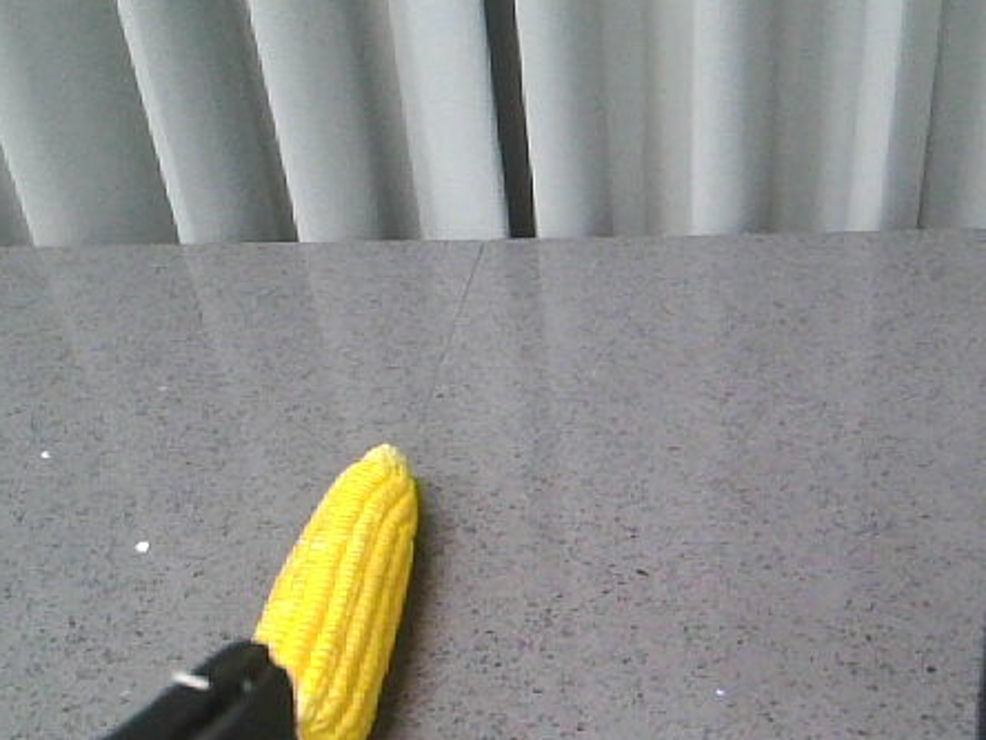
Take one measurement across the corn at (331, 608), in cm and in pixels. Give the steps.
Real size ≈ 4.9 cm
Edges: (272, 592), (398, 626)
Apparent size = √((398 − 272)² + (626 − 592)²) = 131 px
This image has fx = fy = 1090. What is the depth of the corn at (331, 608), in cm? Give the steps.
Distance = focal length × real size / apparent size = 1090 × 4.9 / 131 = 40.8 cm
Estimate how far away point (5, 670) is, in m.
0.439
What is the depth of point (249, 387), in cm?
62.7
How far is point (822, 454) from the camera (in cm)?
55.1
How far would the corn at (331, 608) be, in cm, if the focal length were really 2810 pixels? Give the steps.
Distance = focal length × real size / apparent size = 2810 × 4.9 / 131 = 105.1 cm
